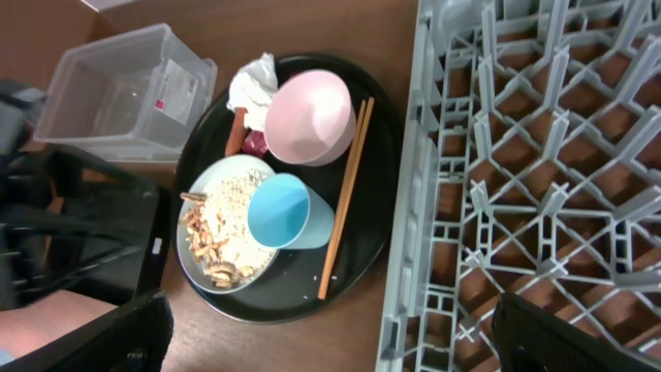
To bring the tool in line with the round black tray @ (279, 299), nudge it left.
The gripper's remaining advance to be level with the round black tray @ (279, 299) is 24.0 centimeters.
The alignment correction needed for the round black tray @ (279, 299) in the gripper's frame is 6.0 centimeters to the left and 22.4 centimeters down.
